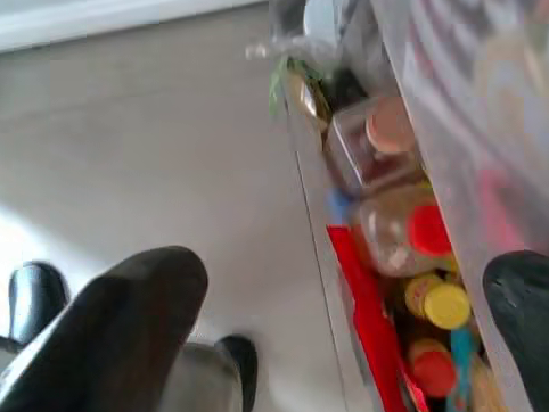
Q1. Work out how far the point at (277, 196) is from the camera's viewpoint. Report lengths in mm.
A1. 670

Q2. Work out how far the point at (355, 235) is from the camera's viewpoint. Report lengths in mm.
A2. 370

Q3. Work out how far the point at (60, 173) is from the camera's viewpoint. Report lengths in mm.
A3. 677

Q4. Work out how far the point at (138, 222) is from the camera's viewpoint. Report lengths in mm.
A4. 675

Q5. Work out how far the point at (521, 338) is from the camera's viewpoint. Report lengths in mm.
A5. 84

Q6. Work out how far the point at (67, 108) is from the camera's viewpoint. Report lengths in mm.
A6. 674

